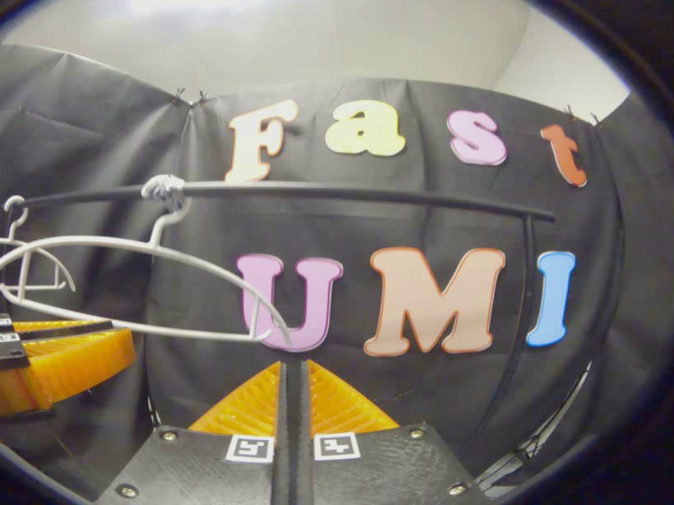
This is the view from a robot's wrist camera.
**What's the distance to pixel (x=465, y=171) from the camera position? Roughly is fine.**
Pixel (x=465, y=171) sits about 0.64 meters away.

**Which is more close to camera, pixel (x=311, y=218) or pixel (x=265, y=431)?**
Pixel (x=265, y=431) is nearer.

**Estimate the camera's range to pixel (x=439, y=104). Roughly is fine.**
It's roughly 0.70 meters from the lens.

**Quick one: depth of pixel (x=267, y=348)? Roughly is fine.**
0.64 meters, roughly.

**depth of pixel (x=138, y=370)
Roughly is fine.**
Roughly 0.59 meters.

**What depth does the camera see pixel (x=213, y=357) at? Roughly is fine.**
I'd estimate 0.64 meters.

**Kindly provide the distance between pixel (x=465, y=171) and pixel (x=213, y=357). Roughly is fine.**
The distance is about 0.94 meters.

